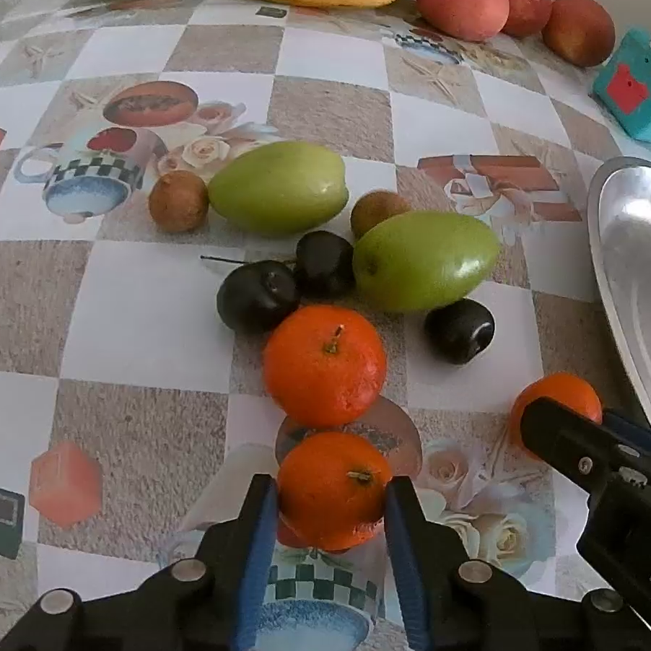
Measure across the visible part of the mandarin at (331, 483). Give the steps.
True span ≈ 3.7 cm
Edges: (316, 549), (344, 432)
Apparent span = √((344 − 316)² + (549 − 432)²) = 120 px
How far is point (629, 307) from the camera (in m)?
0.205
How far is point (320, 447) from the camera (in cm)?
12.7
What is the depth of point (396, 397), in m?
0.166
